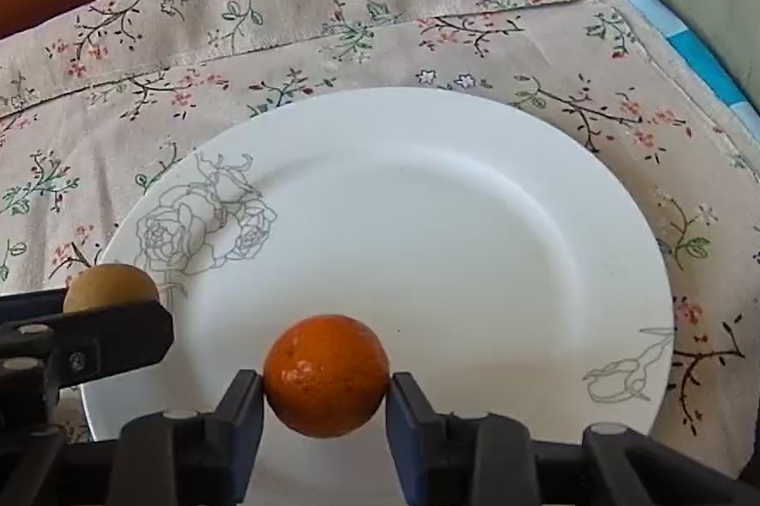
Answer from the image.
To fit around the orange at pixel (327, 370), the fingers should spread 3 cm.
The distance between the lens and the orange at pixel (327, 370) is 13 cm.
